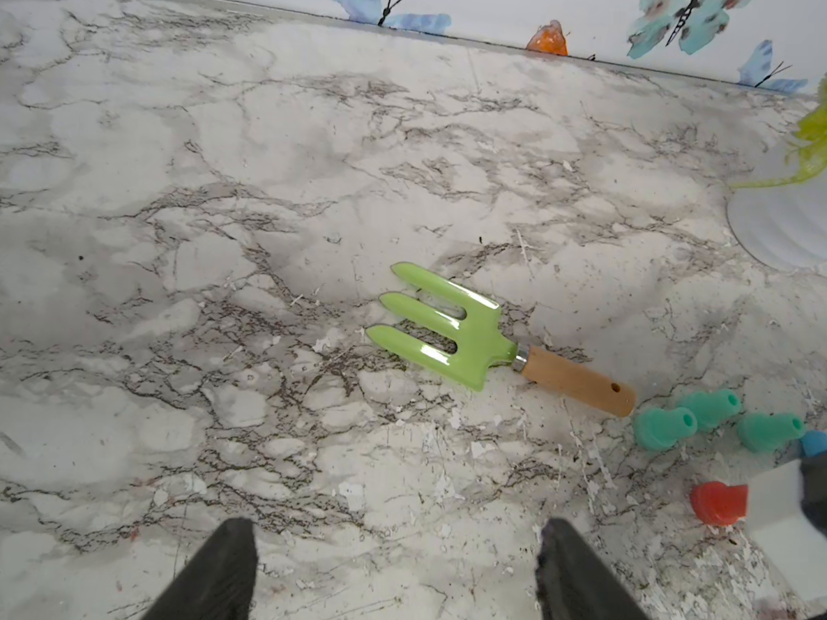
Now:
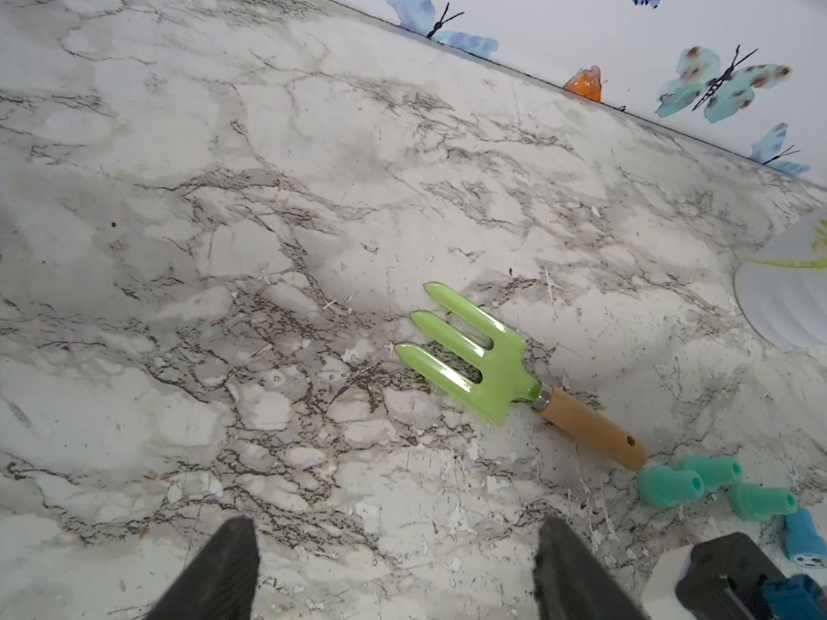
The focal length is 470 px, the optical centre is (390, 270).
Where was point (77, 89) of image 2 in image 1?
[35, 139]
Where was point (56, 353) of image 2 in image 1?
[38, 383]
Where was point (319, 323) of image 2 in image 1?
[287, 319]
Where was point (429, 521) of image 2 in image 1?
[414, 492]
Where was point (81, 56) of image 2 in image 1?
[36, 107]
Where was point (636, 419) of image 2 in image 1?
[627, 366]
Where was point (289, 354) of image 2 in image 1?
[261, 353]
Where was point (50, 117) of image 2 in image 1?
[13, 169]
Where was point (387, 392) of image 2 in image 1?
[361, 375]
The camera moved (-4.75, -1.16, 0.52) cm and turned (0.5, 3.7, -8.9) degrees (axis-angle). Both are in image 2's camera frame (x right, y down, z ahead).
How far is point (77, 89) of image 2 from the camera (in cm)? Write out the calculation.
Match in image 1: (35, 139)
Lens distortion: small, but non-square pixels can throw off triangulation
Depth ≈ 30.8 cm
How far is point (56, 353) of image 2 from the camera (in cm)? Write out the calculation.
Match in image 1: (38, 383)
Lens distortion: small
Corrected for the turn = (38, 383) rotated by (-0.5, -3.7, 8.9) degrees = (-27, 332)
Disparity in x = -27 - 56 = -83 px
Pixels from centre = -27 - 390 = -417 px
Depth = (focal length · move right - pixels from centre · move ahead) / disparity = (470 · (-4.75) - (-417) · 0.52) / (-83) = (-2232.5 - (-216.84)) / (-83) = -2015.66 / (-83) = 24.3 cm
